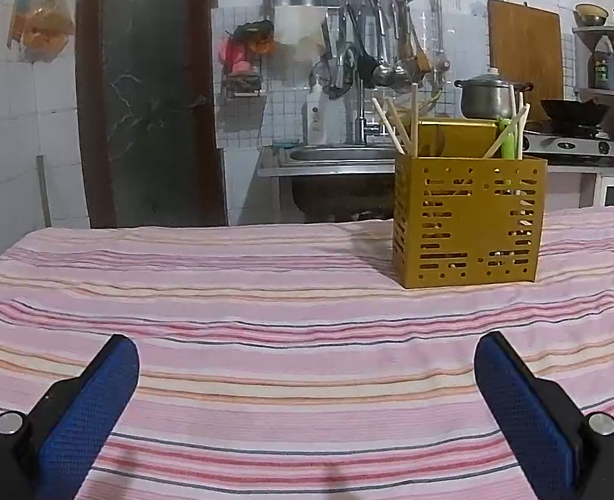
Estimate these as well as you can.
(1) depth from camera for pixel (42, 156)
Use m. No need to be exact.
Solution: 1.57
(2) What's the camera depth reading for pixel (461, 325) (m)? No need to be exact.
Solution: 0.32
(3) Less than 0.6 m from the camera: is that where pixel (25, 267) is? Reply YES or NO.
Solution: YES
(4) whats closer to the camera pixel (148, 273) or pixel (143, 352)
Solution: pixel (143, 352)
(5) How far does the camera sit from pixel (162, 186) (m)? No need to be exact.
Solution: 1.70
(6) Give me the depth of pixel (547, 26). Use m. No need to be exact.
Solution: 1.51
